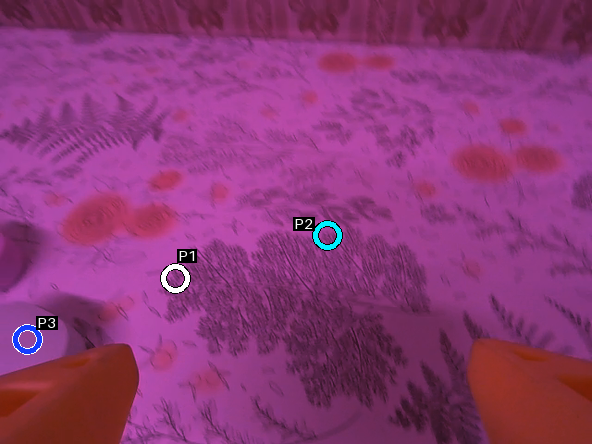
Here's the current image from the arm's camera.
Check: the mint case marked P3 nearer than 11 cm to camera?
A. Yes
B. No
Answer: B
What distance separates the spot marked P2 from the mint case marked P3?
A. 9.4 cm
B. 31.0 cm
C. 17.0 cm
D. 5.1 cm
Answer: C
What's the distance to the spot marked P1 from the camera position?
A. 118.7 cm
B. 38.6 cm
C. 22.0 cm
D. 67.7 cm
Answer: C
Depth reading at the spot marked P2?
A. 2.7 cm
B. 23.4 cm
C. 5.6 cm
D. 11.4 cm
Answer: B
